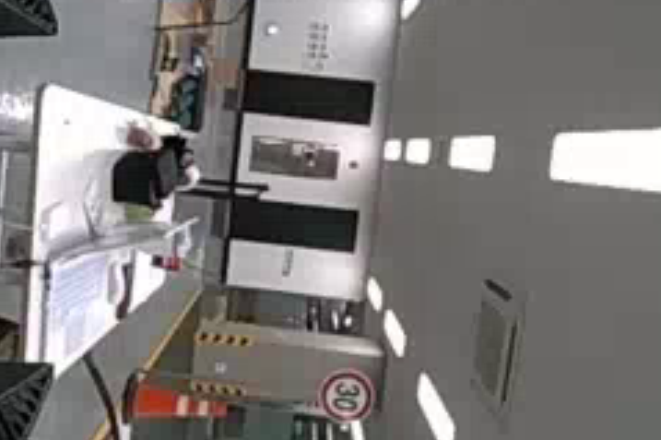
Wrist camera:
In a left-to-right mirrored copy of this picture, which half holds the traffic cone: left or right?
right
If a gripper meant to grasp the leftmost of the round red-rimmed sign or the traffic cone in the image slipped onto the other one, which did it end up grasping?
the round red-rimmed sign
